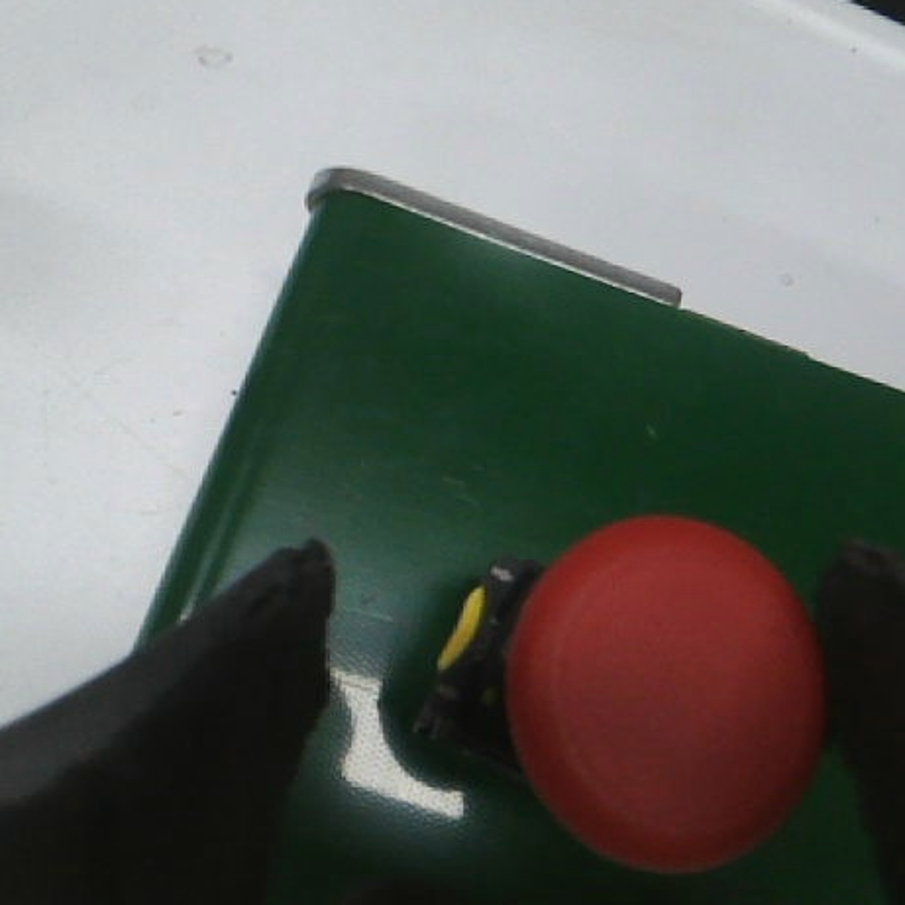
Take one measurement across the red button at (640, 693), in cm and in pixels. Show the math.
True size ≈ 3.6 cm
Edges: (507, 693), (823, 693)
Size in the image = 823 − 507 = 316 px
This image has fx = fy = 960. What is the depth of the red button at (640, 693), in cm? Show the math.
Depth = focal length × true size ÷ size in the image = 960 × 3.6 ÷ 316 = 10.9 cm
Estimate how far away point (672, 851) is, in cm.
10.1
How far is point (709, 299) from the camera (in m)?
0.294
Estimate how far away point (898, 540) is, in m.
0.207
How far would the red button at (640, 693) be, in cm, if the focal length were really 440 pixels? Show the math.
Depth = focal length × true size ÷ size in the image = 440 × 3.6 ÷ 316 = 5.0 cm
